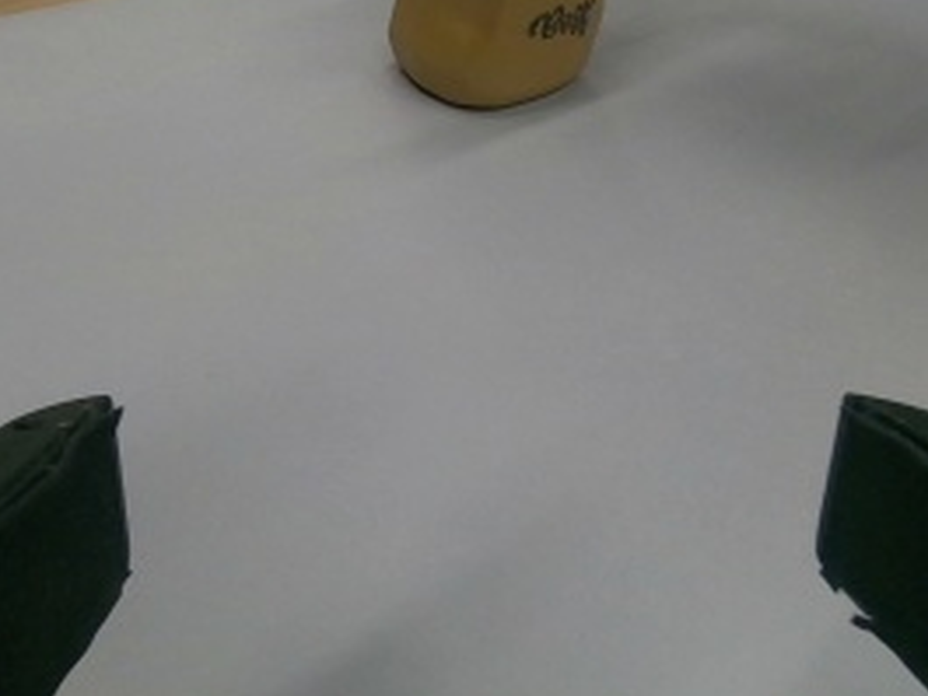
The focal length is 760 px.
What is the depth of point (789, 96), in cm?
32.6
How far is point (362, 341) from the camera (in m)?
0.207
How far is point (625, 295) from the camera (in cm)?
22.7
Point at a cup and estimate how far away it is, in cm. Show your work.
Location: (499, 29)
Opposite edges: (390, 36), (593, 36)
Span in pixels = 593 - 390 = 203 px
Actual span ~ 8.0 cm
Depth = focal length * actual span / span in pixels = 760 * 8.0 / 203 = 30.0 cm
